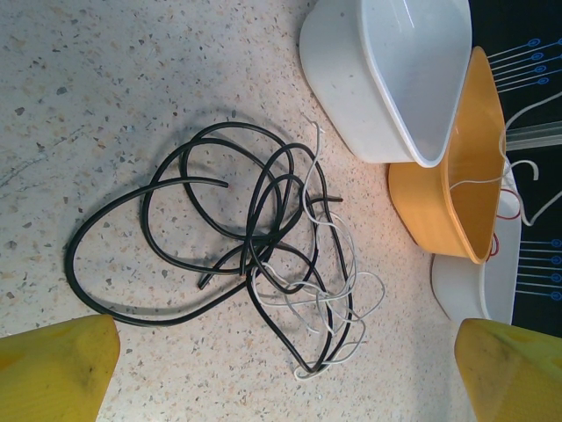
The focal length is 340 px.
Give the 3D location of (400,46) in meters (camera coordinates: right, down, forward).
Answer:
(0.137, -0.187, 0.387)

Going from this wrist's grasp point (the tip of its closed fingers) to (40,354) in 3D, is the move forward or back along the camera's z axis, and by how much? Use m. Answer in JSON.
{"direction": "back", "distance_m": 0.025}

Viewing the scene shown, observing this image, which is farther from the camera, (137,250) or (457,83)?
(457,83)

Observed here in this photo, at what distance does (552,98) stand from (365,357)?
70.7cm

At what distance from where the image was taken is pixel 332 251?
0.937 feet

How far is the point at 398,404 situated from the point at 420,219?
0.200m

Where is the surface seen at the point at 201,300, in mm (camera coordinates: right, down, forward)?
(-45, 51, 194)

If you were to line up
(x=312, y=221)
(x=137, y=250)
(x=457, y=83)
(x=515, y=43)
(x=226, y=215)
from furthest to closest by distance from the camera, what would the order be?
(x=515, y=43) > (x=457, y=83) > (x=312, y=221) > (x=226, y=215) > (x=137, y=250)

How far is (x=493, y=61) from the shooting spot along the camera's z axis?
2.092ft

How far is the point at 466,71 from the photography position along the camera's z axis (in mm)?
352

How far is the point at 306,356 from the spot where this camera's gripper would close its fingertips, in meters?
0.182

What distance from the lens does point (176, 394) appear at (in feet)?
0.591

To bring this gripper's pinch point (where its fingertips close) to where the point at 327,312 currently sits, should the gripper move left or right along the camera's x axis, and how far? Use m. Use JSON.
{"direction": "right", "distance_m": 0.036}

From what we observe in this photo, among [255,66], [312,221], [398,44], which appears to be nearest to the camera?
[255,66]

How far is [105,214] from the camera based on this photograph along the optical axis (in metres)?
0.154

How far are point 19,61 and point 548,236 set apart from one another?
0.903 metres

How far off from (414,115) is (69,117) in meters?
0.304

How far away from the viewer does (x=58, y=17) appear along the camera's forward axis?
0.147 m

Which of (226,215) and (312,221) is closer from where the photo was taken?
(226,215)

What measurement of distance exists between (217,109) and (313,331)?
17.5 cm

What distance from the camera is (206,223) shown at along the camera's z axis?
198 mm

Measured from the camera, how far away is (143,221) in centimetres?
16.8

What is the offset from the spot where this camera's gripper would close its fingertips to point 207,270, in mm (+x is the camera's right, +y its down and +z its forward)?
(-42, -1, 95)

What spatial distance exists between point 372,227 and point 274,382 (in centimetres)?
17.2

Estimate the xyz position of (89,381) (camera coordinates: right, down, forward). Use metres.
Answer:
(-0.046, 0.041, 0.082)

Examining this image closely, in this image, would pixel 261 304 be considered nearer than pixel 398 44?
Yes

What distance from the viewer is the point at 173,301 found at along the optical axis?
0.181 m
